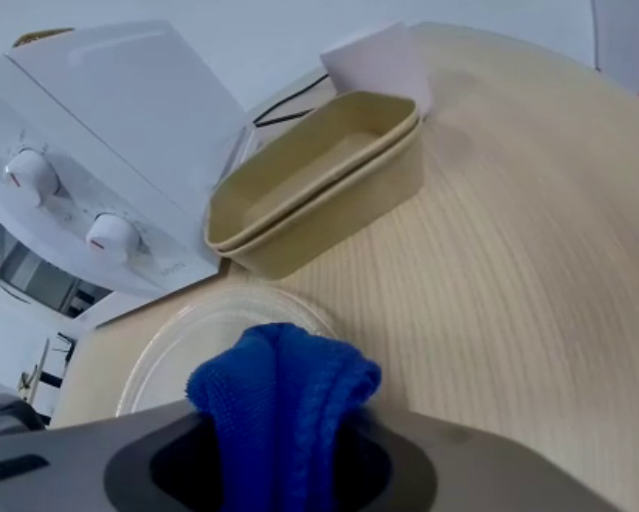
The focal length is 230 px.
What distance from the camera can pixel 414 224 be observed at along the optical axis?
14.8cm

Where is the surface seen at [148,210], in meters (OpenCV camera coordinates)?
(-0.117, -0.035, 0.136)

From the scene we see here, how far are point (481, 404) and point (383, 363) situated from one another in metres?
0.047

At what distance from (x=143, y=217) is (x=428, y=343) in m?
0.188

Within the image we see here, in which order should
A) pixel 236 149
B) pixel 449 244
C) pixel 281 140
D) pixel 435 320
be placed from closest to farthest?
pixel 435 320
pixel 449 244
pixel 281 140
pixel 236 149

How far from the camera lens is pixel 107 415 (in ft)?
0.551

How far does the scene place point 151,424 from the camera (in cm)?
5.4

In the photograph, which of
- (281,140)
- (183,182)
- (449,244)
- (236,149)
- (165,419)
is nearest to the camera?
(165,419)

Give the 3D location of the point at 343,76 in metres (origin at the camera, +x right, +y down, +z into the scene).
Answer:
(0.026, -0.154, 0.182)

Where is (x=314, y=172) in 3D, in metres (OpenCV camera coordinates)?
(-0.004, -0.077, 0.216)

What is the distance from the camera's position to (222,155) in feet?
0.798

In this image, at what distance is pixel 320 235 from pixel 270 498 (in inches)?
5.46

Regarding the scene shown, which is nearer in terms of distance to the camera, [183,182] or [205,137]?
[183,182]

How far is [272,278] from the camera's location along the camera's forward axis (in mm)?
171

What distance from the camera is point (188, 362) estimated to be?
0.531 ft

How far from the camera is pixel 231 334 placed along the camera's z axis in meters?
0.160

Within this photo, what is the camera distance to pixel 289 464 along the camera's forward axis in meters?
0.063

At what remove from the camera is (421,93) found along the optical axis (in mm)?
187

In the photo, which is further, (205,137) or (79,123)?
(205,137)

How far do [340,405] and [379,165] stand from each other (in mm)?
119

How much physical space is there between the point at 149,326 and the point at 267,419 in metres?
0.242

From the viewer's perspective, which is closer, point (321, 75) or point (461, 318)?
point (461, 318)
